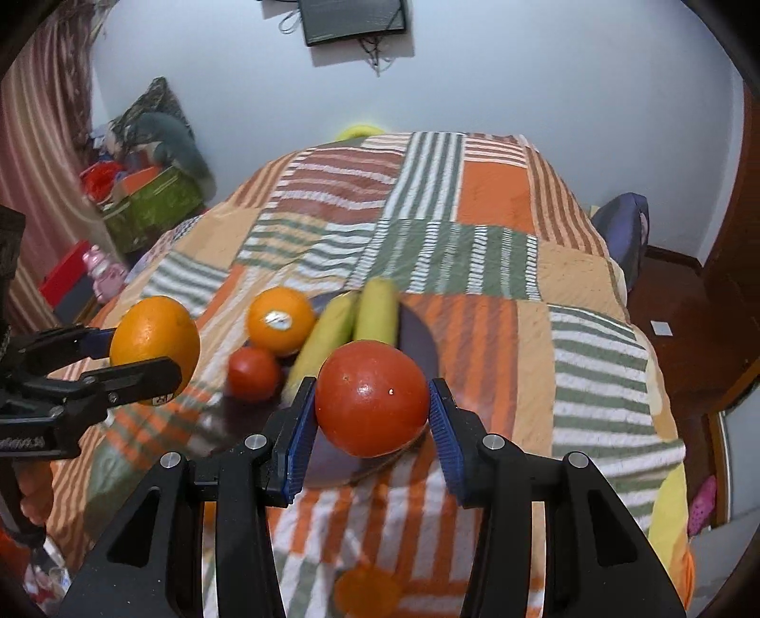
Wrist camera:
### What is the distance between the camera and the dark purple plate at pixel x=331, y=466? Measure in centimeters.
18.4 cm

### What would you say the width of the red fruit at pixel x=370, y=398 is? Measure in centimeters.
4.1 cm

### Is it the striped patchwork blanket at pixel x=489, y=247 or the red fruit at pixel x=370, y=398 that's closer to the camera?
the red fruit

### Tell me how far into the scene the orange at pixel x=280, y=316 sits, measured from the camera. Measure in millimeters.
240 mm

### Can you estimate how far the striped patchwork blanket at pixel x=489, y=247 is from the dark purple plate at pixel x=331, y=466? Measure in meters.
0.301 m

